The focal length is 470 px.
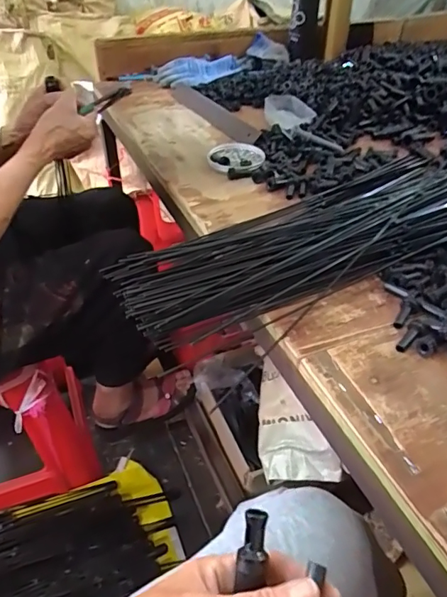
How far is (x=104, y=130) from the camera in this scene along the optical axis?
1.135m

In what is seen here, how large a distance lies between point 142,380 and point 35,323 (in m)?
0.394

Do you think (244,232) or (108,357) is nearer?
(244,232)

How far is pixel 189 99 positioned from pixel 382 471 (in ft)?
2.648

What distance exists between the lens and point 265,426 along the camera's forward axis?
911mm

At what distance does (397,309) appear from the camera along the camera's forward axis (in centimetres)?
49.6

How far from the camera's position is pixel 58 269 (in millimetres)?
738

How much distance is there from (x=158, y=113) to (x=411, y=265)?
0.600 metres

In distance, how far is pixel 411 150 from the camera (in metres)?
0.768

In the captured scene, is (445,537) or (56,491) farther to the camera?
(56,491)

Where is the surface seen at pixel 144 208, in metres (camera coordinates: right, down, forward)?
(-0.184, -0.210, 1.094)

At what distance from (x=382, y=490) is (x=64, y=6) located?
6.927ft

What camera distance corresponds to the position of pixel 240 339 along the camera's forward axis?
1.068 meters

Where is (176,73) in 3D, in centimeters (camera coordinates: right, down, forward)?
(-10.2, -48.6, 101.4)

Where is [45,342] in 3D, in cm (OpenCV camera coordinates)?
(-28.9, 7.1, 75.9)

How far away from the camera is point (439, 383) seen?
0.426 metres

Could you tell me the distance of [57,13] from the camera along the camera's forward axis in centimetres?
183.3

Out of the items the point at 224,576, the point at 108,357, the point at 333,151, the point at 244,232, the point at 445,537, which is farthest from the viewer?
the point at 108,357

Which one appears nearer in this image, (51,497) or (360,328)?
(360,328)

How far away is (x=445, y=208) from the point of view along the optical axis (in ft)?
1.860

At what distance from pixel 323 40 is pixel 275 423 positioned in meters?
0.902

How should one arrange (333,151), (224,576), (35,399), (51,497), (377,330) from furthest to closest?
(51,497), (35,399), (333,151), (377,330), (224,576)

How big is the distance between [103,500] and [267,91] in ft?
3.035
